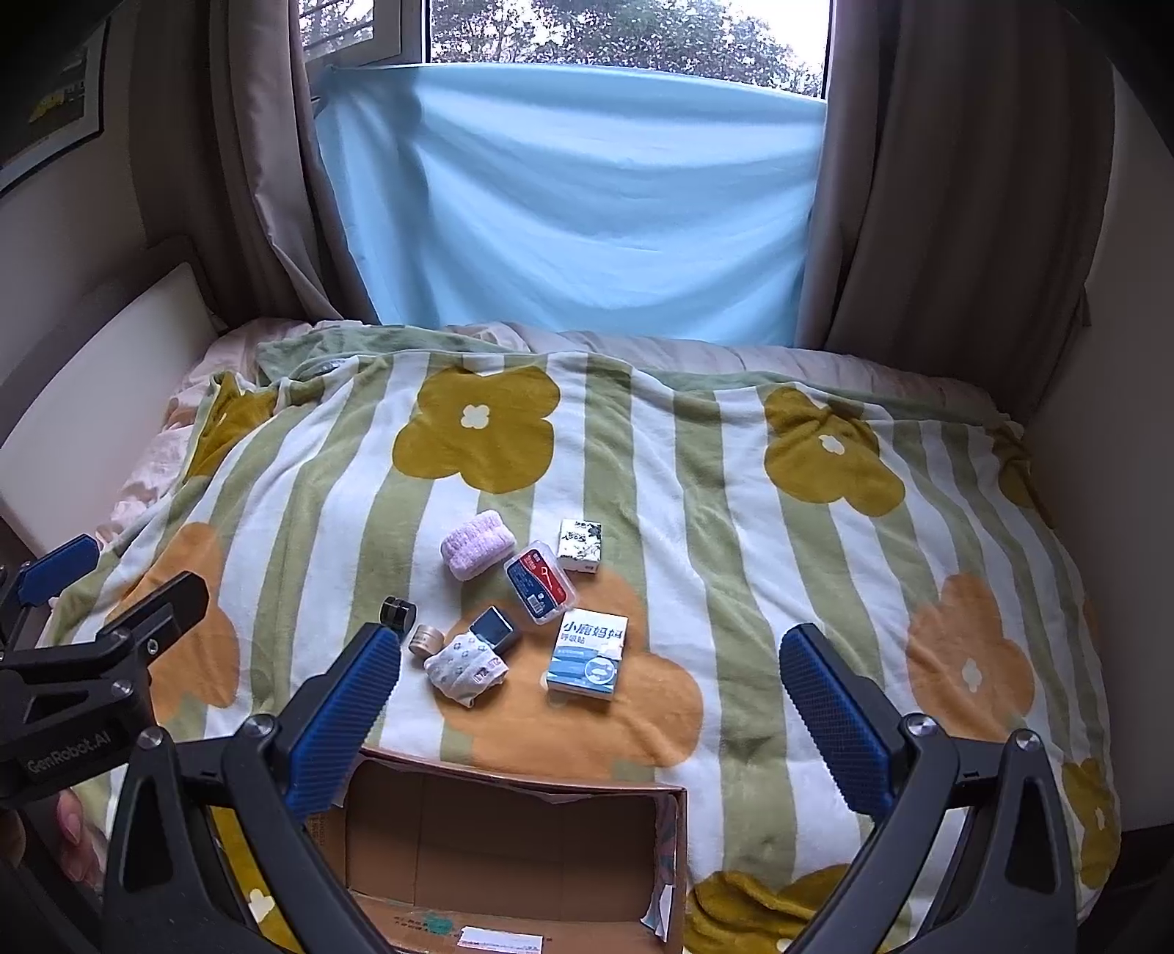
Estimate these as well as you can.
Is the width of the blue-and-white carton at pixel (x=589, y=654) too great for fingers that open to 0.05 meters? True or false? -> true
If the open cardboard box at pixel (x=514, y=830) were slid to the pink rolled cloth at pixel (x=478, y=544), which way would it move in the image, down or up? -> up
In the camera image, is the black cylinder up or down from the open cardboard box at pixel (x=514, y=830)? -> up
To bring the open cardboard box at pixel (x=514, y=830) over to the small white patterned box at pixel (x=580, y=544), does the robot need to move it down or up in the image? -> up
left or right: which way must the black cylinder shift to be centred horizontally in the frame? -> right
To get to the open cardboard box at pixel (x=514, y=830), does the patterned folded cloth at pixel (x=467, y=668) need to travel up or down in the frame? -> down
